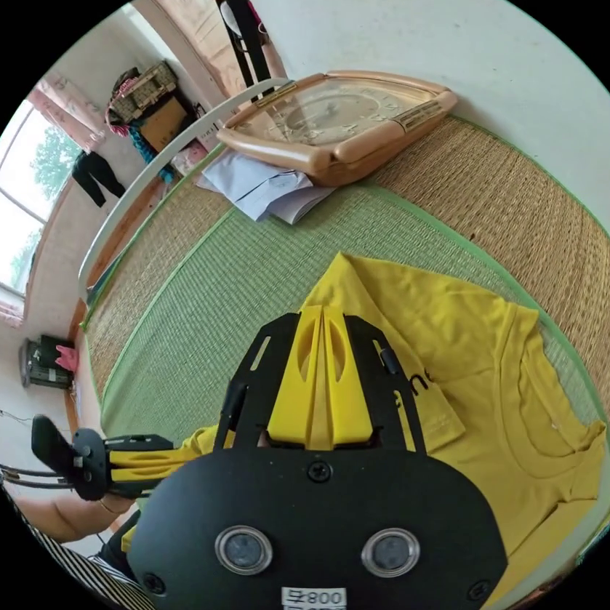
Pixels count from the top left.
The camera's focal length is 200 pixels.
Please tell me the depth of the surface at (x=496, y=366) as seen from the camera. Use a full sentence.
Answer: From the lens, the surface at (x=496, y=366) is about 14.3 centimeters away.
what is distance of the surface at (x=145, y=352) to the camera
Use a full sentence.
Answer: In this image, the depth of the surface at (x=145, y=352) is roughly 32.1 centimeters.
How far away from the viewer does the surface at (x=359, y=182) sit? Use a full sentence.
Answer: The image puts the surface at (x=359, y=182) at a depth of 26.0 centimeters.
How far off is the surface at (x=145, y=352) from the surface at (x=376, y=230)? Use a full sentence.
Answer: Between the surface at (x=376, y=230) and the surface at (x=145, y=352), the distance is 44.7 centimeters.
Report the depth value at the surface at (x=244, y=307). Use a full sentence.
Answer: The range from the camera to the surface at (x=244, y=307) is 26.6 centimeters.
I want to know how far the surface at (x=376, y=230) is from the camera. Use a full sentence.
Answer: The camera sees the surface at (x=376, y=230) at a depth of 23.2 centimeters.
